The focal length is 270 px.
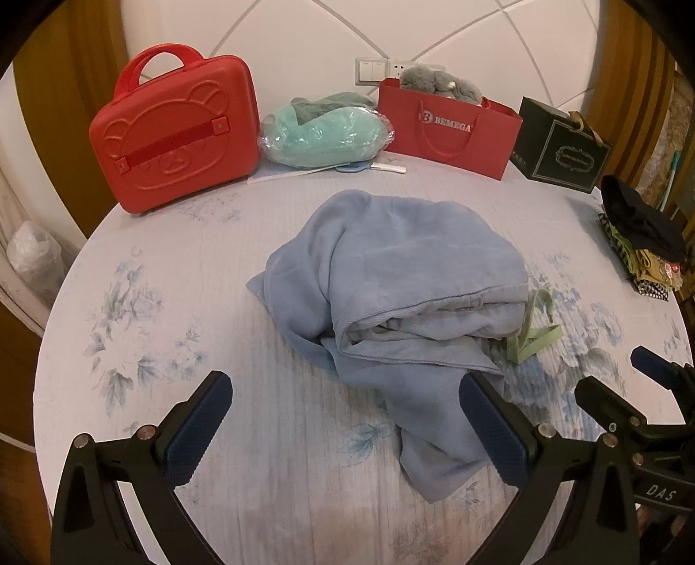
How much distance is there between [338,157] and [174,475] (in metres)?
0.462

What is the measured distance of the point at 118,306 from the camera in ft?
0.941

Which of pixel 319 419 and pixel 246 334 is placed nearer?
pixel 319 419

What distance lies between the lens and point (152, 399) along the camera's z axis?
0.219 metres

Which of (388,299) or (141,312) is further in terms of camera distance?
(141,312)

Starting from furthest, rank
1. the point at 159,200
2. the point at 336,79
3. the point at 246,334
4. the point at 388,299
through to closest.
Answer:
the point at 336,79
the point at 159,200
the point at 246,334
the point at 388,299

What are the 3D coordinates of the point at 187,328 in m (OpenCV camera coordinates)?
(-0.186, 0.051, 0.273)

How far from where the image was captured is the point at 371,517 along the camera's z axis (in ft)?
0.542

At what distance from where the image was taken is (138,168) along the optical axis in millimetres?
321

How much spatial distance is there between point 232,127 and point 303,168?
152 millimetres

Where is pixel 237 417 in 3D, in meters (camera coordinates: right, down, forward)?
(-0.104, 0.125, 0.218)

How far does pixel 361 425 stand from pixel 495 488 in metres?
0.151

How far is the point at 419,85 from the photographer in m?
0.389

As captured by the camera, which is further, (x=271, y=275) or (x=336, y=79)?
(x=336, y=79)

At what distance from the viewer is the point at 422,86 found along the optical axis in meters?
0.389

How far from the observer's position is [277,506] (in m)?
0.169

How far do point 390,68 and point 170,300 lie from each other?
739 millimetres

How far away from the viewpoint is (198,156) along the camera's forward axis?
0.363 m

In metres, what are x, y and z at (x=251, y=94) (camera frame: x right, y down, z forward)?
(-0.155, -0.309, 0.346)

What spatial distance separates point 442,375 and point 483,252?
105 millimetres

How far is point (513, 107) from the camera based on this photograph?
0.624 metres

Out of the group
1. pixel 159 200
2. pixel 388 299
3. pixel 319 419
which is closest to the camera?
pixel 388 299

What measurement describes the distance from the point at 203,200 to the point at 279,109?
8.47 inches
